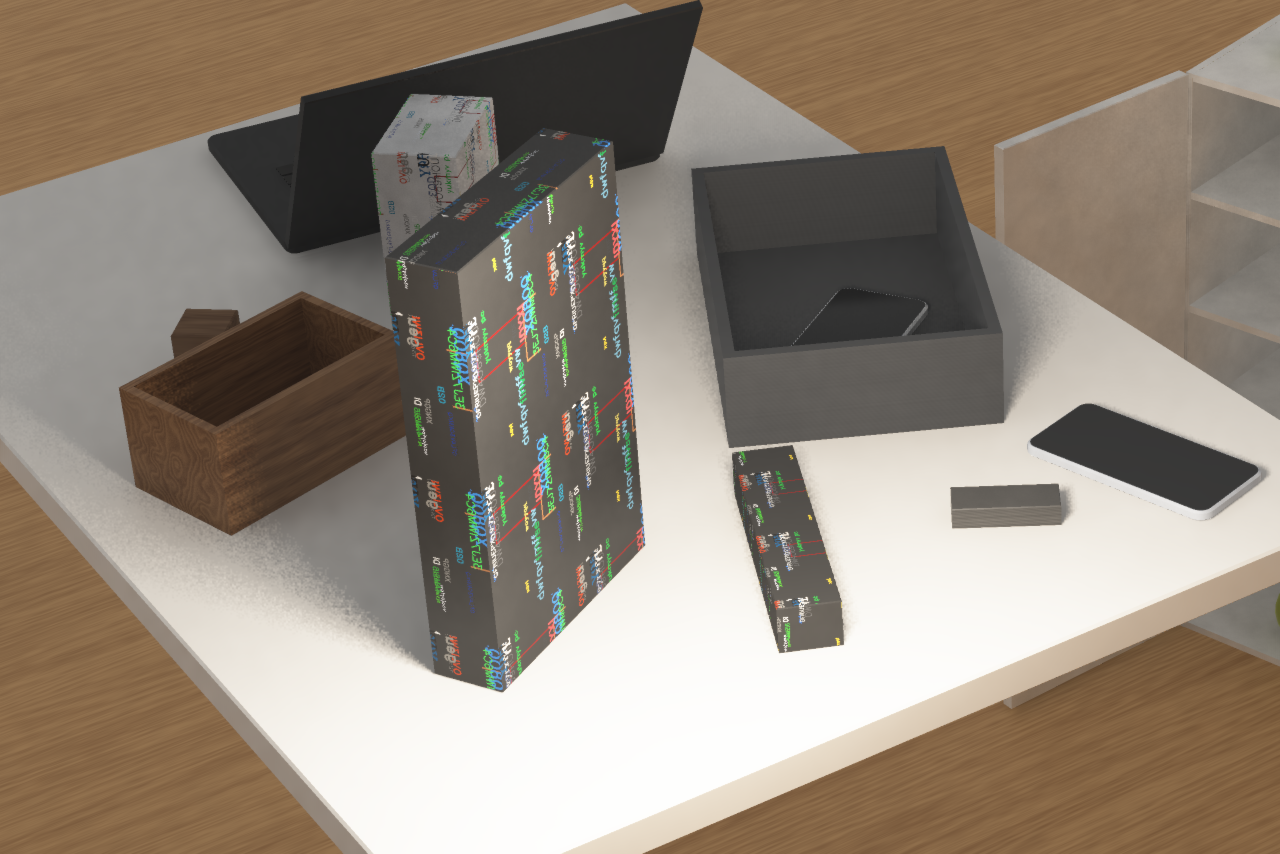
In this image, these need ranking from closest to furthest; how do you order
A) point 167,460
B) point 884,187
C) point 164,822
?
point 167,460, point 884,187, point 164,822

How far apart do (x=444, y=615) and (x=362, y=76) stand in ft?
10.321

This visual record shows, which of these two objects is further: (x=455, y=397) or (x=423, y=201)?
(x=423, y=201)

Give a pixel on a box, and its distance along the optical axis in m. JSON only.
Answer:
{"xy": [518, 404], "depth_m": 2.188}

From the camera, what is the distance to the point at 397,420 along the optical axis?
8.282ft

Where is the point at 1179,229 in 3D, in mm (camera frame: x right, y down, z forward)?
(568, -208, 3636)

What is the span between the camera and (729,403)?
8.108 ft

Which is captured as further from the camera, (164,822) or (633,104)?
(164,822)

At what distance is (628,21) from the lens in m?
2.693

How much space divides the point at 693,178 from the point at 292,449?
1.413 ft

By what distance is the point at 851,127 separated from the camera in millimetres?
5038

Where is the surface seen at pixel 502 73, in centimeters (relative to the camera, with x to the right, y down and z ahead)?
(-10.7, -27.5, 268.1)

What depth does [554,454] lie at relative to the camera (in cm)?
224.4

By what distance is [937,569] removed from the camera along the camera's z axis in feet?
7.672

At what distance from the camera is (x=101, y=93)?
531.3cm

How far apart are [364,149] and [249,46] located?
9.127ft

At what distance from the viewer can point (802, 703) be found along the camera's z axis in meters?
2.217

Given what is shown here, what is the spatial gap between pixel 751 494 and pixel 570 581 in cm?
15.2
